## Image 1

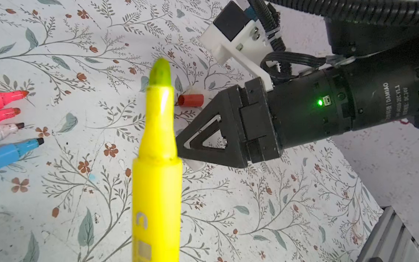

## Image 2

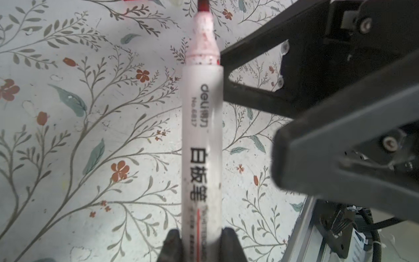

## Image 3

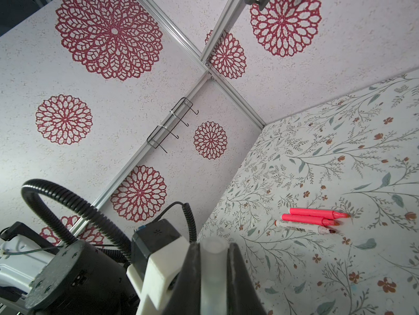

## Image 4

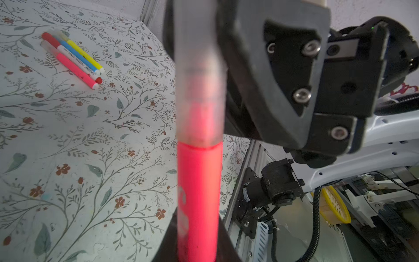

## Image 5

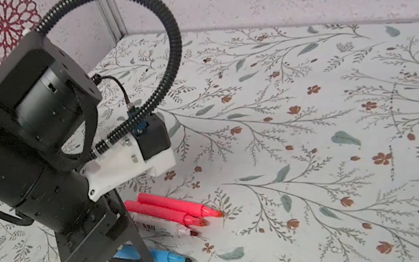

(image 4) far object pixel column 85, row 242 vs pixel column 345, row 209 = Pixel column 345, row 209
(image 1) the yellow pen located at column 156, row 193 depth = 62mm
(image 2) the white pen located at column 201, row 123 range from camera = 80mm
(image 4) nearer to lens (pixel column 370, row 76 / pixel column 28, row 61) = Pixel column 370, row 76
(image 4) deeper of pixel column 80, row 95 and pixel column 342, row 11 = Pixel column 342, row 11
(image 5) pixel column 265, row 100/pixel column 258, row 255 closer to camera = Pixel column 258, row 255
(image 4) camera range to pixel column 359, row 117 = 77mm
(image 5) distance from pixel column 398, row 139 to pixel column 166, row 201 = 249mm
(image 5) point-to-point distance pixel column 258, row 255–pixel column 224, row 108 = 243mm
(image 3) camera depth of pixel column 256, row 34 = 582mm
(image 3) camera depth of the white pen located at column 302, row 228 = 338mm
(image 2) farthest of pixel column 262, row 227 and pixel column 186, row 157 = Pixel column 262, row 227
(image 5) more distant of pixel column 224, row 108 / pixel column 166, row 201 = Pixel column 224, row 108
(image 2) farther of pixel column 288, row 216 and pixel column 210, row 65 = Pixel column 288, row 216
